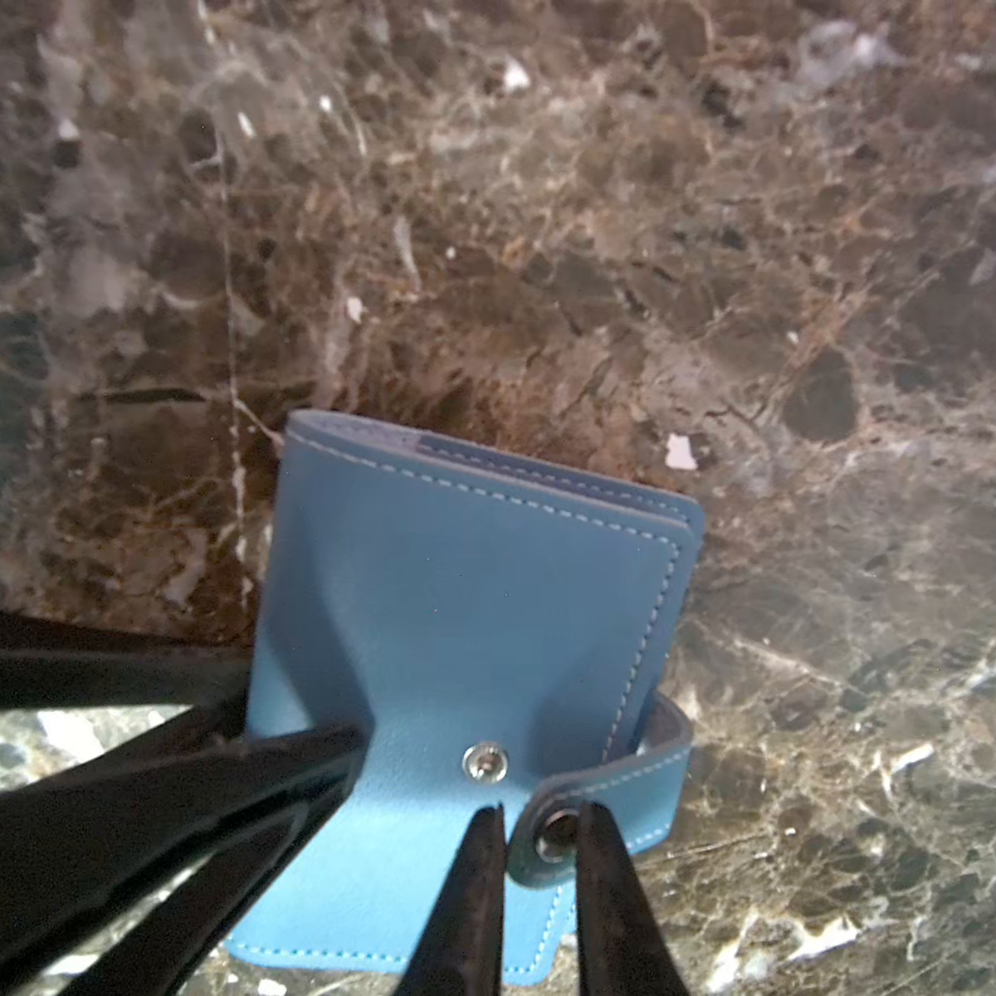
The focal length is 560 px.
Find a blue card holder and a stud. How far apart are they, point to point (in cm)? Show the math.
Blue card holder: at (469, 596), depth ≈ 9.8 cm
Stud: at (485, 764), depth ≈ 10.7 cm
Gap across the image ≈ 3.1 cm
Depth gap = 10.7 - 9.8 = 0.9 cm
Total distance = √(gap across the image² + depth gap²) = √(3.1² + 0.9²) = 3.2 cm
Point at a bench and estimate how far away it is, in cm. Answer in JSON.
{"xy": [866, 260], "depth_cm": 10.6}
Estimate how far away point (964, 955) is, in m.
0.16
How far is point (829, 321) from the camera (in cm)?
10.8
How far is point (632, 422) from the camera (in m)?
0.11
